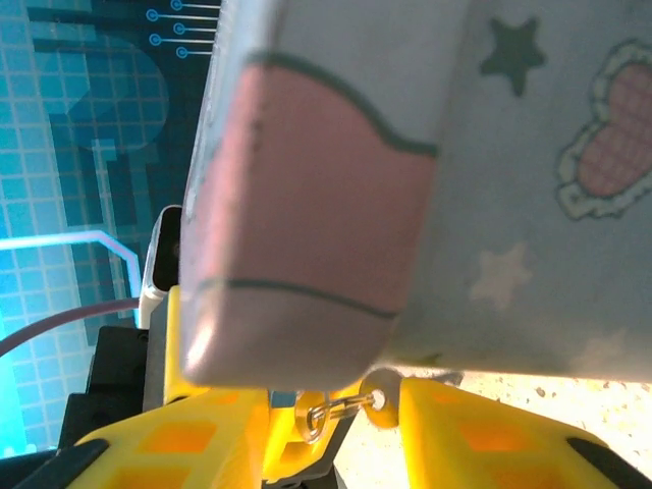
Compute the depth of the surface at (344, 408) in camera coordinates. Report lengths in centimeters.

12.1 centimeters.

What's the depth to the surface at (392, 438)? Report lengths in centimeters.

24.6 centimeters.

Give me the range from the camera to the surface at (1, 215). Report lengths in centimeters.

60.3 centimeters.

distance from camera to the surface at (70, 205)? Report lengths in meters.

0.631 meters.

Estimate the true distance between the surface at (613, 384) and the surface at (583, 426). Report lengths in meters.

0.019 meters.

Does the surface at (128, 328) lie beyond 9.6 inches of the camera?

No.

